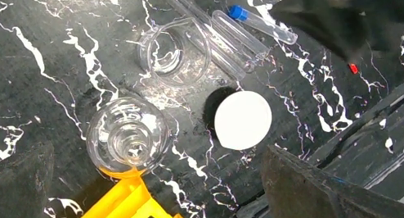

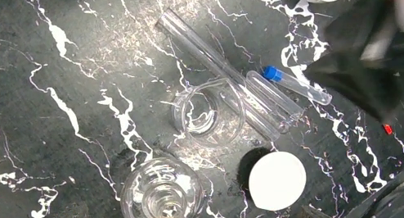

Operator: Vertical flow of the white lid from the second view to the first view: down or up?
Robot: up
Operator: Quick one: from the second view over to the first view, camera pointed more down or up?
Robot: down
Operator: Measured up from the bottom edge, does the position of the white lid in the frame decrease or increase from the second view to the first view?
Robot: increase
